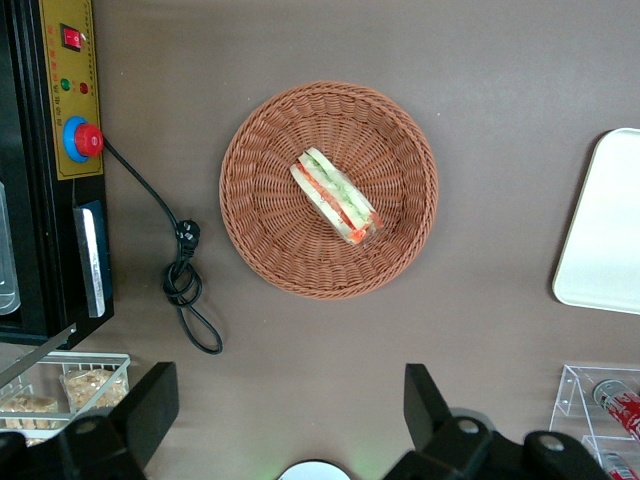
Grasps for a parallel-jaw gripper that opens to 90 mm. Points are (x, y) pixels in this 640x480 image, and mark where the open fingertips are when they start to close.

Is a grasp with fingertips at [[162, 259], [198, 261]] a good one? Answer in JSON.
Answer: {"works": true}

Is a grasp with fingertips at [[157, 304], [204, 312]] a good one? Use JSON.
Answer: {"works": false, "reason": "slips"}

